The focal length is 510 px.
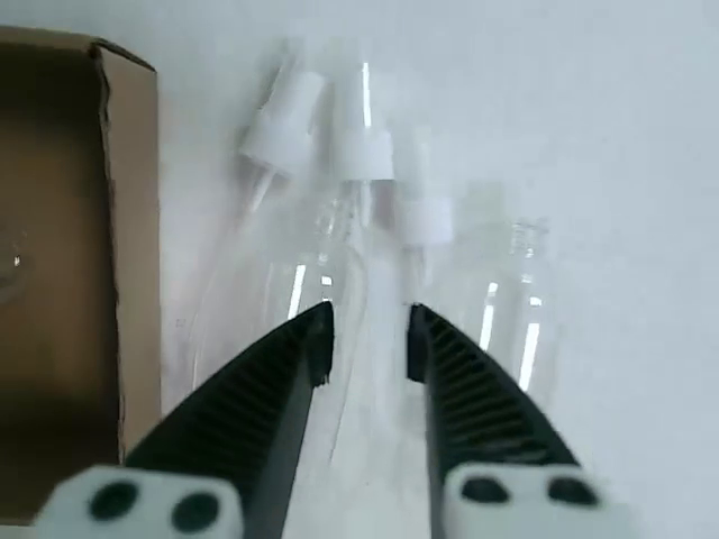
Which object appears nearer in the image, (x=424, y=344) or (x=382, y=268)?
(x=424, y=344)

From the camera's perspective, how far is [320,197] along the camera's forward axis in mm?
200

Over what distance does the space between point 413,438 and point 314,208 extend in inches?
4.30

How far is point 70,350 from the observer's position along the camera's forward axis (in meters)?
0.205

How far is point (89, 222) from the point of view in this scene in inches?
7.71

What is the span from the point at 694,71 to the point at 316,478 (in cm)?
22.9

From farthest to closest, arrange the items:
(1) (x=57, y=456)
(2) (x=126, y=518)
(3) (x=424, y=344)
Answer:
(1) (x=57, y=456) > (3) (x=424, y=344) > (2) (x=126, y=518)

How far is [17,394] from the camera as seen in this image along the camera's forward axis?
0.205 metres

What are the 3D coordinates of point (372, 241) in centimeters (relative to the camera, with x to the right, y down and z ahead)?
(0.1, -1.1, 20.5)

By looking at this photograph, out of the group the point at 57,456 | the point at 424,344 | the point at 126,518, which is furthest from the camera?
the point at 57,456

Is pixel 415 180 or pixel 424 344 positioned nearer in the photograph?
pixel 424 344

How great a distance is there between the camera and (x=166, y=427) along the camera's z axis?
9.1cm

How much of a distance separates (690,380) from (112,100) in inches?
9.63

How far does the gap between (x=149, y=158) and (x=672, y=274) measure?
0.690 feet

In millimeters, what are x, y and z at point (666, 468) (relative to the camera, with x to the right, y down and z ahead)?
(133, 89, 228)

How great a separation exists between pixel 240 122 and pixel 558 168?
0.412 ft

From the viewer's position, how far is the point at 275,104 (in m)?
0.184

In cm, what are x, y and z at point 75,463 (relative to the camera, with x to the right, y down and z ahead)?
(-10.7, 7.0, 18.5)

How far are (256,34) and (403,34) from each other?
0.055 m

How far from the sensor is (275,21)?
18.8 centimetres

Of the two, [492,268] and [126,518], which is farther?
[492,268]

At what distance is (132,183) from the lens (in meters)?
0.162

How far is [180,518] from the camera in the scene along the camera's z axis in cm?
7.1
